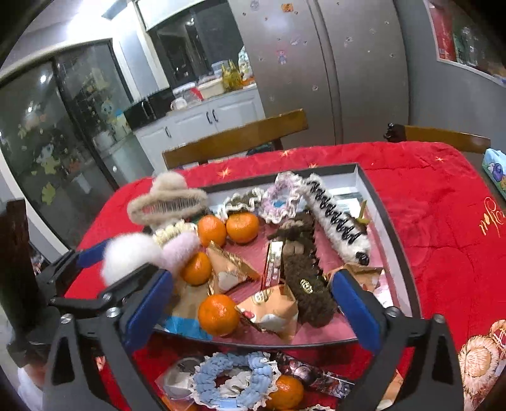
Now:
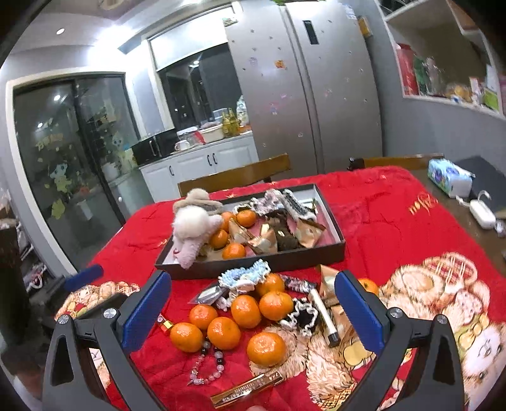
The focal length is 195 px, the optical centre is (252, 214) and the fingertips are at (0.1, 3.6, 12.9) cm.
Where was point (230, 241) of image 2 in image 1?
[212, 285]
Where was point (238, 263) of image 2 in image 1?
[225, 348]
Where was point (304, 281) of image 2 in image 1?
[338, 381]
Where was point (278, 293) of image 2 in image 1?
out of view
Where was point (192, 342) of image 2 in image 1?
out of view
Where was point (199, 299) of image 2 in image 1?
[167, 390]
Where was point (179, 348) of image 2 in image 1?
out of view
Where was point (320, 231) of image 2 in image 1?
[376, 277]
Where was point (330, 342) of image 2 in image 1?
out of view
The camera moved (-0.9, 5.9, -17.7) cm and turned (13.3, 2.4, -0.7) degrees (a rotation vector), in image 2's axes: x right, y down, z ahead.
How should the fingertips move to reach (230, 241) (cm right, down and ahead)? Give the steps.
In image 1: (212, 285)
Lens distortion: small
With the camera's turn undone = (212, 285) rotated by (-13.3, -2.4, 0.7) degrees = (197, 343)
Parallax in y = 343 − 241 = 102 px
Pixels from centre = 343 − 214 = 129 px
Depth = (focal length × move down − pixels from centre × move ahead) ÷ parallax = (195 × 5.9 − 129 × (-17.7)) ÷ 102 = (1150.5 − (-2283.3)) ÷ 102 = 3433.8 ÷ 102 = 33.7 cm
Right of the camera = (x − centre x) × depth ÷ focal length = (230 − 252) × 33.7 ÷ 195 = -3.8 cm
Down from the camera = (y − centre y) × depth ÷ focal length = (241 − 214) × 33.7 ÷ 195 = 4.7 cm
Offset = (right, down, depth) − fingertips = (-3.8, 4.7, 33.7) − (0.1, 3.6, 12.9) = (-3.9, 1.1, 20.8) cm
Would closing now pinch that exact spot? no
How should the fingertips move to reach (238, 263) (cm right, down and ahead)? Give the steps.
In image 1: (225, 348)
Lens distortion: too large to triangulate
Estimated depth ≈ 27.3 cm
Right of the camera ≈ -1.9 cm
Down from the camera ≈ 7.0 cm
Offset = (right, down, depth) − fingertips = (-1.9, 7.0, 27.3) − (0.1, 3.6, 12.9) = (-2.0, 3.4, 14.4) cm
Would closing now pinch that exact spot? no
